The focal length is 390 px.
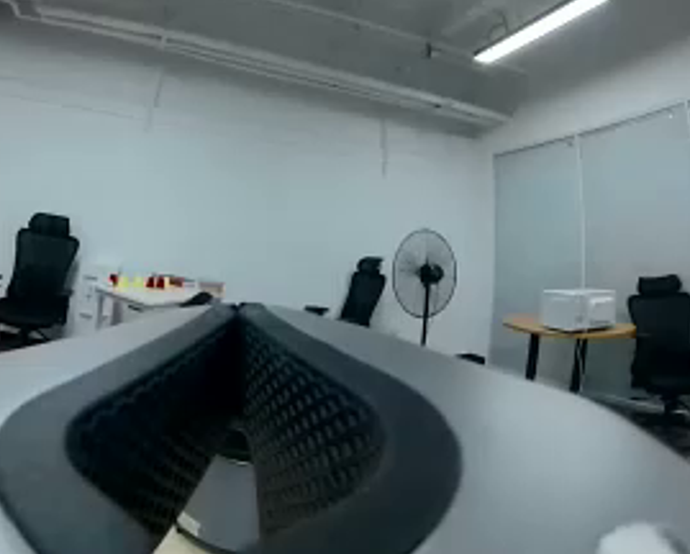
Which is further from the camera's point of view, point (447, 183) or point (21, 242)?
point (447, 183)

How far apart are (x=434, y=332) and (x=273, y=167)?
257.3 cm

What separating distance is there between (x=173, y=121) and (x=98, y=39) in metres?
1.18

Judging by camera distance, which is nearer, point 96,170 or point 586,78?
point 96,170

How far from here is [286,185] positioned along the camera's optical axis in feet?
12.29

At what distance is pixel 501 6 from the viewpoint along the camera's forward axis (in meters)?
3.25

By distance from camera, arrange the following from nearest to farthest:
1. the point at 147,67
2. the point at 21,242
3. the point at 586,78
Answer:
the point at 21,242, the point at 147,67, the point at 586,78

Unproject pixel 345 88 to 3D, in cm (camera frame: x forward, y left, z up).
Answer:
(353.3, -6.2, 181.3)

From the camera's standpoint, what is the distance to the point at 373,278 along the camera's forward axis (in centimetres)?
382.1

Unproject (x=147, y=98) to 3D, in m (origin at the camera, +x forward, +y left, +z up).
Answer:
(3.041, 1.846, 1.599)

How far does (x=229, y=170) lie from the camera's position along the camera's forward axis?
348.1cm

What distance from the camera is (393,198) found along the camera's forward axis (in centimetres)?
430.8

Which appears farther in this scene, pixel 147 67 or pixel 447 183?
pixel 447 183

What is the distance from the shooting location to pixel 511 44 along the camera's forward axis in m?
2.83

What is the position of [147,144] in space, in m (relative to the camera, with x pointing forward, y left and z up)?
(3.101, 1.804, 1.133)

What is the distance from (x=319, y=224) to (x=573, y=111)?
9.520ft

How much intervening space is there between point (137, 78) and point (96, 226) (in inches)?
59.25

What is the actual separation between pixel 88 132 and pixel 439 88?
391.8 cm

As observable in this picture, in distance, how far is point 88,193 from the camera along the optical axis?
9.589 ft

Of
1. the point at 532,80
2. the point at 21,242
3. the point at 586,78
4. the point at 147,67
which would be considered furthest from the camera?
the point at 532,80

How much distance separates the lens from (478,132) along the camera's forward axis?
4.85 metres

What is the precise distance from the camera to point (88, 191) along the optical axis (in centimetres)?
292.1

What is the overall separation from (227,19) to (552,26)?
3115mm
